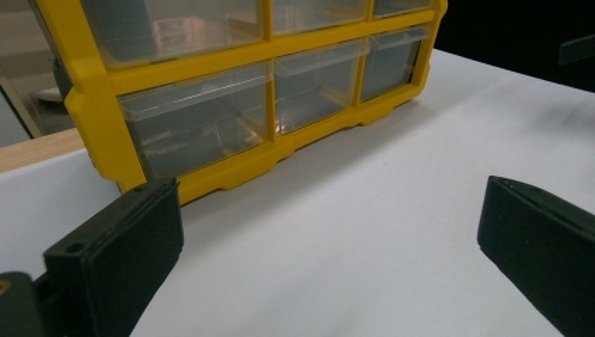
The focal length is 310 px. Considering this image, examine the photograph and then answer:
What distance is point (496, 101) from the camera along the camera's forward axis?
0.445 metres

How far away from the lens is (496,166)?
321 mm

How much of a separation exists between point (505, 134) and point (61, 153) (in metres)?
0.529

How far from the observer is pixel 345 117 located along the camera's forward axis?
34.7 centimetres

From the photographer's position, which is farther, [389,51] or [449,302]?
[389,51]

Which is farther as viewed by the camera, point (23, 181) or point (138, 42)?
point (23, 181)

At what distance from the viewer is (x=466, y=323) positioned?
0.190m

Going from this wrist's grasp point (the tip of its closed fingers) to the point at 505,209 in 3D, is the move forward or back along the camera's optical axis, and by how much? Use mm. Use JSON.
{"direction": "back", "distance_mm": 33}

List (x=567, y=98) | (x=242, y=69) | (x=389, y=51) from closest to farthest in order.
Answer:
(x=242, y=69), (x=389, y=51), (x=567, y=98)

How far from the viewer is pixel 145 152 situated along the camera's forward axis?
0.731 ft

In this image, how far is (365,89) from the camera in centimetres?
36.4

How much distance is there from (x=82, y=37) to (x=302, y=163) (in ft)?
0.672

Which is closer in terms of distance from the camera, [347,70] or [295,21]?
[295,21]

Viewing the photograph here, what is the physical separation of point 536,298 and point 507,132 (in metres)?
0.371

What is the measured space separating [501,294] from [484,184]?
12.2 cm

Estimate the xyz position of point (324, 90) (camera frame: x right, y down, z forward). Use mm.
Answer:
(28, -81, 317)

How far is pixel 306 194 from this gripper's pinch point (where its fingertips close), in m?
0.165

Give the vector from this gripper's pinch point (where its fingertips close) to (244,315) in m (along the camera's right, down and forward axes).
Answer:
(-0.043, 0.084, 0.076)

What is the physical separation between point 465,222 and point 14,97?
140.3 cm

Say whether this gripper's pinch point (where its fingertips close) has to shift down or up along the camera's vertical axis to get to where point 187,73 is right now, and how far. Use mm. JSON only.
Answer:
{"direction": "up", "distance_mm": 71}

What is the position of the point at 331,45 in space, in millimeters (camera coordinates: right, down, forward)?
(31, -114, 281)

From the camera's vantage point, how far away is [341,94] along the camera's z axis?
33.9 cm

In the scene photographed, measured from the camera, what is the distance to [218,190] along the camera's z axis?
278mm

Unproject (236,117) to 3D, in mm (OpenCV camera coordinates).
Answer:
(-53, -44, 261)

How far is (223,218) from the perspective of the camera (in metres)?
0.252

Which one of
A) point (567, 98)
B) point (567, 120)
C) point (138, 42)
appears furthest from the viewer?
point (567, 98)

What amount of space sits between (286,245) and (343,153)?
0.134m
